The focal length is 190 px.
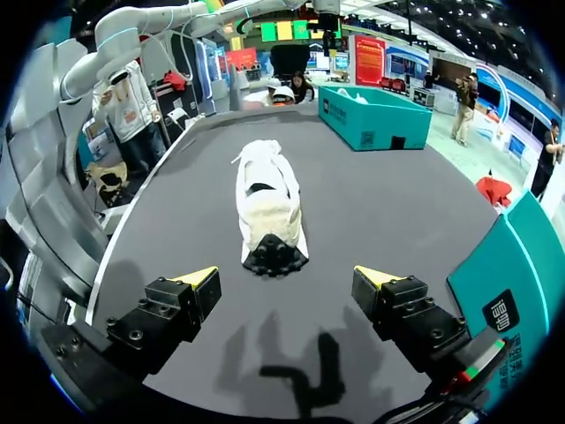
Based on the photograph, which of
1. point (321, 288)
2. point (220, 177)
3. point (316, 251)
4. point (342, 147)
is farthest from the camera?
point (342, 147)

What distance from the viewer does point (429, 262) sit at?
221 millimetres

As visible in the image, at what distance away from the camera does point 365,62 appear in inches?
191.85

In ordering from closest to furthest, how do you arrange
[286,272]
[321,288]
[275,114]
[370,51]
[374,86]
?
[321,288]
[286,272]
[275,114]
[370,51]
[374,86]

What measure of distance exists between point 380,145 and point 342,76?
6.814 m

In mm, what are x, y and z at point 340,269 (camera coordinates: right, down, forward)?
(73, 92, 238)

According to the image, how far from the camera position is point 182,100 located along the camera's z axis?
6.121ft

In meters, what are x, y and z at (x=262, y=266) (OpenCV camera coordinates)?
(-0.031, 0.081, 0.229)

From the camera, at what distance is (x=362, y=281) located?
0.314 feet

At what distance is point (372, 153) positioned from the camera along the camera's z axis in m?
0.483

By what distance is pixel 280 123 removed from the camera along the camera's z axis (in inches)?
27.55

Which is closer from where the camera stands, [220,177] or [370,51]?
[220,177]

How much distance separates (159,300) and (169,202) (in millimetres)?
379

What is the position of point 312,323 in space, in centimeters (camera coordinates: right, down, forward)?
(2.9, 14.2, 18.6)

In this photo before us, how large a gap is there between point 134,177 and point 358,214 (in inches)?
94.22

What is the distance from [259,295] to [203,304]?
146 mm

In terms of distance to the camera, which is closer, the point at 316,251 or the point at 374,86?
the point at 316,251

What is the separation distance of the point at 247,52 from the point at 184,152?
6.112m

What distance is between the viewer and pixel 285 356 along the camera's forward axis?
0.156 metres

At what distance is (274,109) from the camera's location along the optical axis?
90.4 centimetres

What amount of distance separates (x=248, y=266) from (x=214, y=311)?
79mm

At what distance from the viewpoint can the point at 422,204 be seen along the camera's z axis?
12.51 inches

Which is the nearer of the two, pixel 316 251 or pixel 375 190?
pixel 316 251
